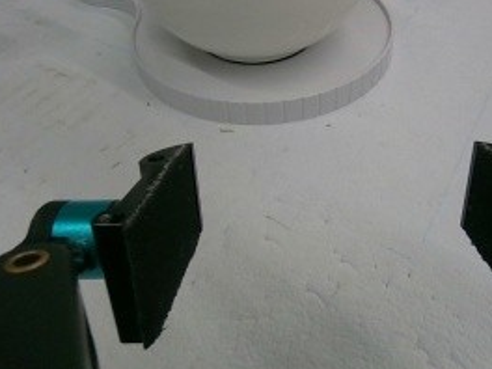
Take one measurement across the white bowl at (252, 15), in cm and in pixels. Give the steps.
Real span ≈ 10.0 cm
Edge pixels: (150, 15), (345, 15)
Apparent span = 345 − 150 = 195 px
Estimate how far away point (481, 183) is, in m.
0.105
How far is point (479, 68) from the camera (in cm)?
25.1
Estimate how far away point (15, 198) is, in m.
0.189
